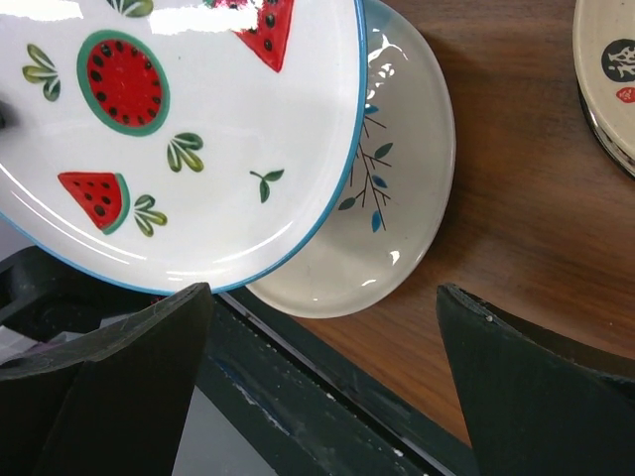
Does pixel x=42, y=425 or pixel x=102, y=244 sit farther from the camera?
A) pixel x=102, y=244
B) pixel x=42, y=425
A)
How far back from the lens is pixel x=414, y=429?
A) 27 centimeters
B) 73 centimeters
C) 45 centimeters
A)
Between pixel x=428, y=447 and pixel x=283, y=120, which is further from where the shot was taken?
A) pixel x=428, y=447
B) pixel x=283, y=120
A)
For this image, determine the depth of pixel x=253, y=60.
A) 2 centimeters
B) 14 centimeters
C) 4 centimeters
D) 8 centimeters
B)
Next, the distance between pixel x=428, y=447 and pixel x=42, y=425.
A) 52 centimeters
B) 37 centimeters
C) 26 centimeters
C)
